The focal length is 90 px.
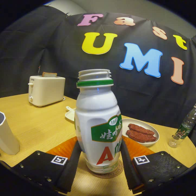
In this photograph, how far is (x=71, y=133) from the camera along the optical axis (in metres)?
0.278

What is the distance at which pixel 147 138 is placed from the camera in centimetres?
27.0

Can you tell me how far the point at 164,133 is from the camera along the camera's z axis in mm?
342

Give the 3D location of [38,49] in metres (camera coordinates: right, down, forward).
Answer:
(-0.763, -0.709, 0.775)

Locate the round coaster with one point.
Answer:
(115, 172)

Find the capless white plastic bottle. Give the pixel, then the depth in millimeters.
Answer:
[98, 122], 80 millimeters

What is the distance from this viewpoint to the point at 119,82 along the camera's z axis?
26.89 inches

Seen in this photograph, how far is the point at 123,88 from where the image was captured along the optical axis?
68.0 cm

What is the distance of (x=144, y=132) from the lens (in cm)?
30.8

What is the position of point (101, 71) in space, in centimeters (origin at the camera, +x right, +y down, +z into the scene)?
(0.4, -3.0, 8.7)

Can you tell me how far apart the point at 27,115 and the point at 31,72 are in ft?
2.775

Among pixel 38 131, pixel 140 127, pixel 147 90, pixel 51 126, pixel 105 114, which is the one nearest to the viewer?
pixel 105 114

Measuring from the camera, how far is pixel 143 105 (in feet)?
2.133

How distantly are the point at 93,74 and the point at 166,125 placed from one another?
873 mm

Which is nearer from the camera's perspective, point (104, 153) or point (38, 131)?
point (104, 153)

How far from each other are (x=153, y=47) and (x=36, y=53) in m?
1.284

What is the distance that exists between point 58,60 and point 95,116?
983 millimetres

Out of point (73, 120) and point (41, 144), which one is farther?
point (73, 120)

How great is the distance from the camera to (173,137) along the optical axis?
0.243m
